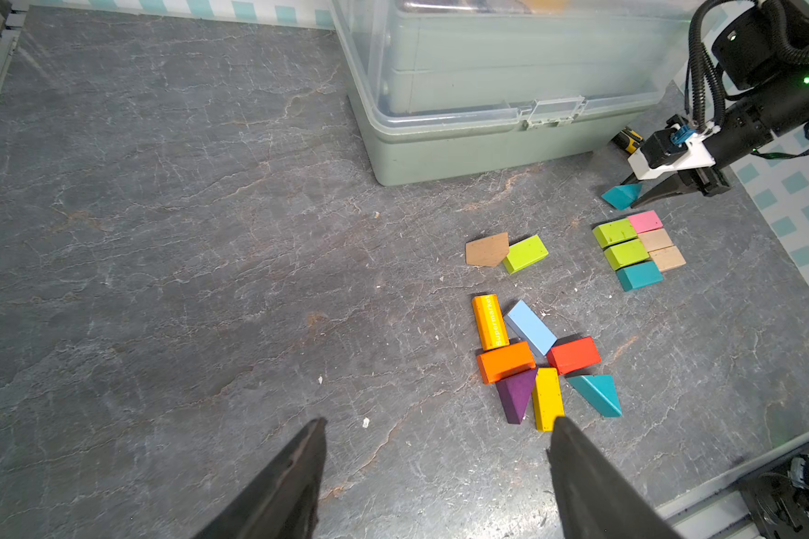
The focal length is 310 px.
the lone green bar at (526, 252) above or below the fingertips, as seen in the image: above
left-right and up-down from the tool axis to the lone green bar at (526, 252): right: 117 millimetres, down: 76 millimetres
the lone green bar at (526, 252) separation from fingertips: 333 millimetres
